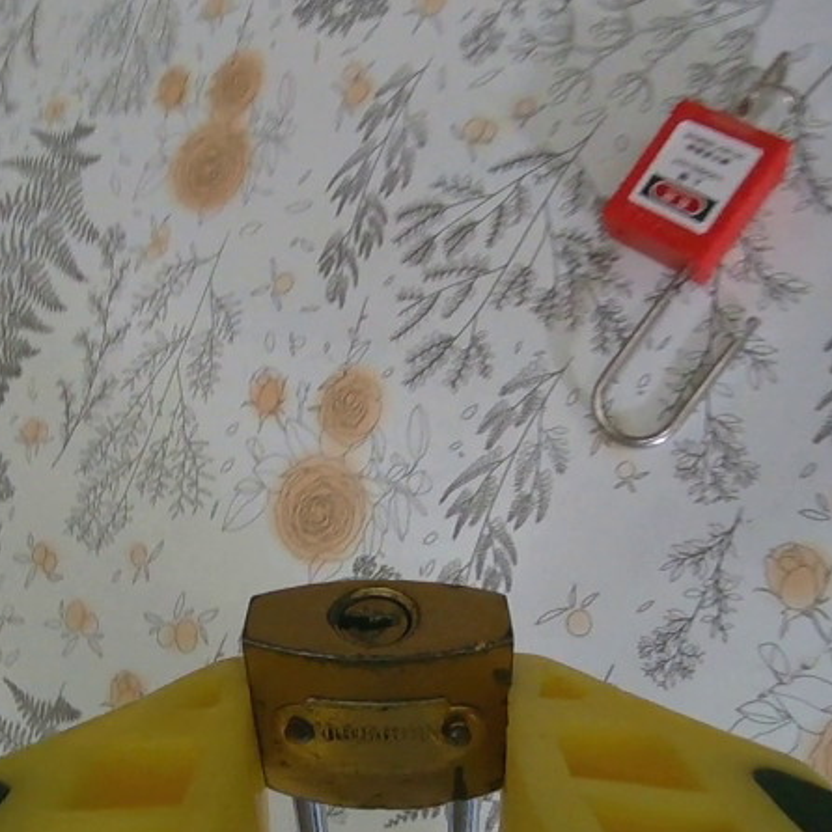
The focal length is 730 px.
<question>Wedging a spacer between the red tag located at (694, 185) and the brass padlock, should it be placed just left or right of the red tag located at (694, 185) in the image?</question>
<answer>Left</answer>
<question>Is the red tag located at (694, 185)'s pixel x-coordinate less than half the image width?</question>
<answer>No</answer>
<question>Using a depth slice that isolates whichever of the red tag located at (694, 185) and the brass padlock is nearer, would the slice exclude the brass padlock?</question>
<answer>No</answer>
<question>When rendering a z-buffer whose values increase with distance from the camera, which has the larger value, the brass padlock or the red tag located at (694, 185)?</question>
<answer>The red tag</answer>
